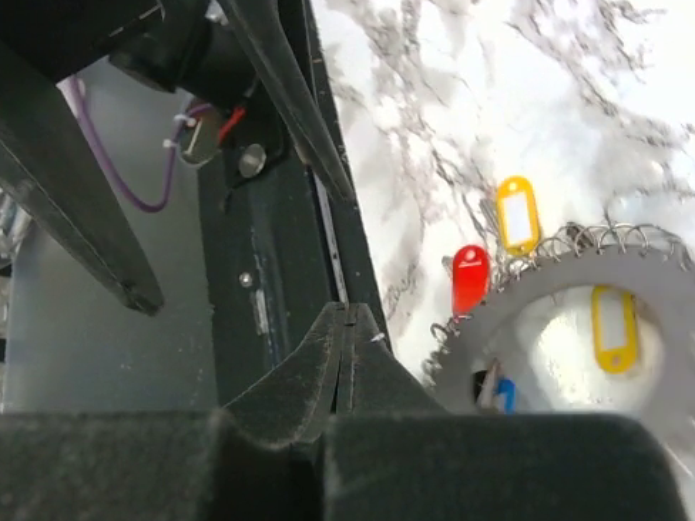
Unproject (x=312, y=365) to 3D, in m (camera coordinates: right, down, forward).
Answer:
(-0.006, 0.018, 0.100)

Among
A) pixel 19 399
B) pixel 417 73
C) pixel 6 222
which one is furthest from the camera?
pixel 6 222

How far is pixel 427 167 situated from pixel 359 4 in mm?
170

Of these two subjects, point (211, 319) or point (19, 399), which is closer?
point (211, 319)

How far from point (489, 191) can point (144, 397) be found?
0.354 metres

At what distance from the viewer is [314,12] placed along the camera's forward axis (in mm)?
478

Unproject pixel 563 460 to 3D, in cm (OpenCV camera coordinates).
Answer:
(1.2, 1.1, 3.2)

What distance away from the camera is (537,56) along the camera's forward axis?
0.330 m

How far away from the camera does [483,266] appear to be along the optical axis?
32.0 centimetres

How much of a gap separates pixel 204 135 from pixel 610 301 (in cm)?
40.2

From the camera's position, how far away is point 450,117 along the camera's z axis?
14.27 inches

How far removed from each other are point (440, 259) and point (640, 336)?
124 mm

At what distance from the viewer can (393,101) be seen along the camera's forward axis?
1.302ft

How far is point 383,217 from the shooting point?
38.0 cm

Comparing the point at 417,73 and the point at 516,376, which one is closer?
the point at 516,376

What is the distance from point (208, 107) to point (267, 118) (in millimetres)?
103

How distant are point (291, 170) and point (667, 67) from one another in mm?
274

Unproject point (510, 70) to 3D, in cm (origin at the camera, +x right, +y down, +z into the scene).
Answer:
(10.2, -11.9, 34.0)

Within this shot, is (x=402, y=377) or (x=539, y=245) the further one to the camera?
(x=539, y=245)

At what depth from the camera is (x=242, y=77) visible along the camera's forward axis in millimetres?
476

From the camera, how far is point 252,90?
0.484 meters

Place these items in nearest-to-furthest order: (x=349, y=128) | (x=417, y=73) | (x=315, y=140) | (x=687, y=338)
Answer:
(x=315, y=140) → (x=687, y=338) → (x=417, y=73) → (x=349, y=128)

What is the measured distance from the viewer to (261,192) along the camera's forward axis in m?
0.465
